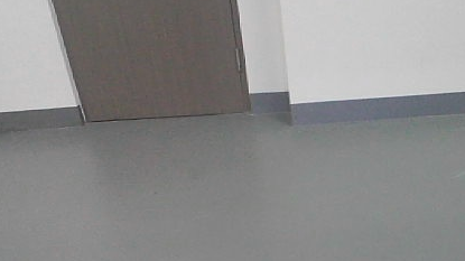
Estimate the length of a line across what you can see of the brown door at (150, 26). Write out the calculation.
Physical size ≈ 89.4 cm
Edges: (61, 32), (239, 22)
Apparent size = √((239 - 61)² + (32 - 22)²) = 178 px
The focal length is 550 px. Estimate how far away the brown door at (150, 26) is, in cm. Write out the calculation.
Depth = focal length · physical size / apparent size = 550 · 89.4 / 178 = 276.2 cm
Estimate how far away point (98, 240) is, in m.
1.90
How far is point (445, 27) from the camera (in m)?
2.47
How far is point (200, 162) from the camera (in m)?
2.40
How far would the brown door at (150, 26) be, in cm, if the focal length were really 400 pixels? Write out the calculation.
Depth = focal length · physical size / apparent size = 400 · 89.4 / 178 = 200.9 cm
